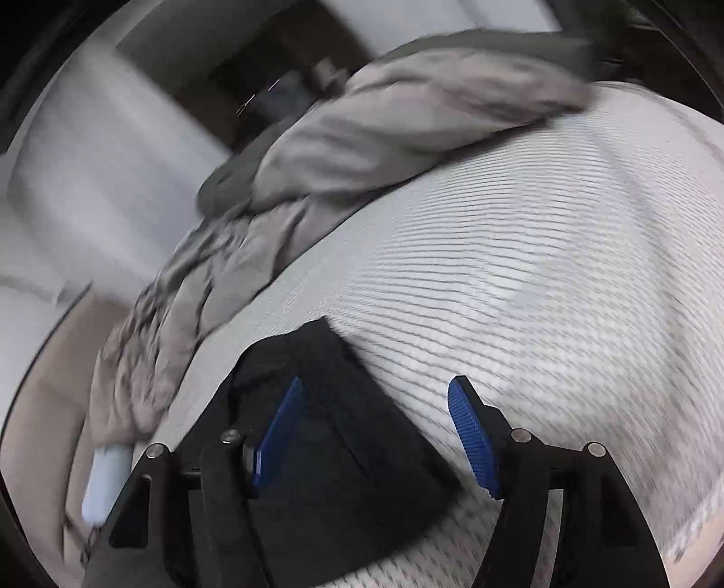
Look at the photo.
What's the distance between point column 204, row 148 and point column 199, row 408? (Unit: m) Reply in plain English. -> The direct distance between point column 204, row 148 and point column 199, row 408 works out to 1.464 m.
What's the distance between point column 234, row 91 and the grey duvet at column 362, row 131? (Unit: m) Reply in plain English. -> The direct distance between point column 234, row 91 and the grey duvet at column 362, row 131 works out to 3.341 m.
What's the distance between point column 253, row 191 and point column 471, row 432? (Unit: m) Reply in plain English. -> The direct distance between point column 253, row 191 and point column 471, row 432 works out to 0.650 m.
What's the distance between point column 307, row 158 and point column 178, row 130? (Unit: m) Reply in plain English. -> The direct distance between point column 307, row 158 and point column 178, row 130 works out to 1.356 m.
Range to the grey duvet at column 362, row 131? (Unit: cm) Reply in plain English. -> The grey duvet at column 362, row 131 appears at a camera distance of 37.9 cm.
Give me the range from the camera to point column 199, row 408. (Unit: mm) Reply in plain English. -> Point column 199, row 408 is at a depth of 499 mm.
